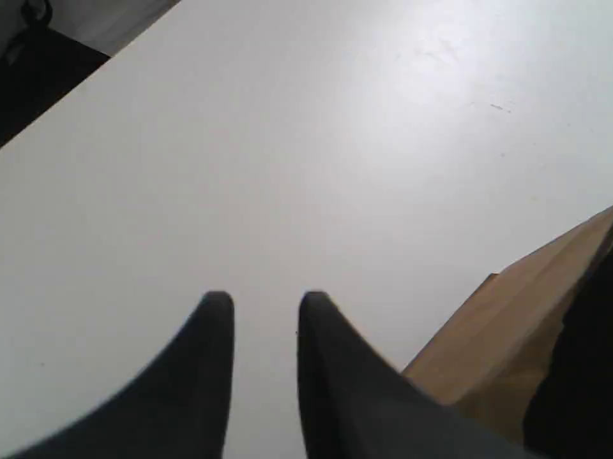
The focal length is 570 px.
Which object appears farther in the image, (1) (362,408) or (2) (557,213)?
(2) (557,213)

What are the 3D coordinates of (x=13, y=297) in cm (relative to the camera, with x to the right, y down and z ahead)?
(-22.6, 5.3, 43.5)

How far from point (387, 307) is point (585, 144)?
26.1 centimetres

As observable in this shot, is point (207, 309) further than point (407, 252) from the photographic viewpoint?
No

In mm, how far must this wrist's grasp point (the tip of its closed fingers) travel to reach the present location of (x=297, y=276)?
350

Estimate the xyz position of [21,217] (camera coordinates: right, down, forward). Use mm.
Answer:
(-235, -9, 461)

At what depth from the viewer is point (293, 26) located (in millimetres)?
582

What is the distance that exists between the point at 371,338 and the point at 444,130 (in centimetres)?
21.6

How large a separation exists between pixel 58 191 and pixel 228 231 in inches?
5.87

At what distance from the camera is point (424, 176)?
0.527 meters

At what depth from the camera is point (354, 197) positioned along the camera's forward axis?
508mm

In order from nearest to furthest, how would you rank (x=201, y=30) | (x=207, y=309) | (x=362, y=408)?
(x=362, y=408) < (x=207, y=309) < (x=201, y=30)

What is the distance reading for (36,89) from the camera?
1.174 metres

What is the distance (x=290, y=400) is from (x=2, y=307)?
0.229m

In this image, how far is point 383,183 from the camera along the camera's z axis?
1.700 feet

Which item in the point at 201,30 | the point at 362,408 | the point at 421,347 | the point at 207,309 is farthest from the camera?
the point at 201,30

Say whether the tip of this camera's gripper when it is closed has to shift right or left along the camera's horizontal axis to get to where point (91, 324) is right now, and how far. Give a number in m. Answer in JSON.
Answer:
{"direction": "left", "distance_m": 0.157}

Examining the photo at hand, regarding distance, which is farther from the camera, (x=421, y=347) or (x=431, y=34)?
(x=431, y=34)

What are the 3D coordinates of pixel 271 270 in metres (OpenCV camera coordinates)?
(-0.029, 0.034, 0.471)

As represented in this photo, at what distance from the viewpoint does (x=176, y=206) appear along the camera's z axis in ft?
1.584

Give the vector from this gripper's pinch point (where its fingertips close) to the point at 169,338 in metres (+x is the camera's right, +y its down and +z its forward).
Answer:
(-0.097, 0.061, 0.316)

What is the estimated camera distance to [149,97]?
0.525 metres

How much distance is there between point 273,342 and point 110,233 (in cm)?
16.1

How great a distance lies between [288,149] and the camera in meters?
0.520

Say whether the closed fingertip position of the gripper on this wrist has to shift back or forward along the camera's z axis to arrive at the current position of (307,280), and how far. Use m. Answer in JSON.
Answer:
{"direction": "forward", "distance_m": 0.349}

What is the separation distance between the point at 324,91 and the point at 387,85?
6.4cm

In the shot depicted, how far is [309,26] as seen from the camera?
58.5 centimetres
